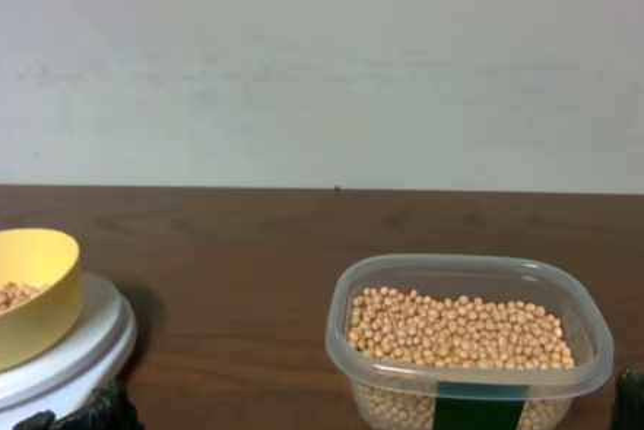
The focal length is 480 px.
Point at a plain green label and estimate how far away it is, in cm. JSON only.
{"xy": [478, 420], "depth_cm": 26.0}
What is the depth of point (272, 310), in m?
0.40
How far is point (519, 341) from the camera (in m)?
0.30
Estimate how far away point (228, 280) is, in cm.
44.1
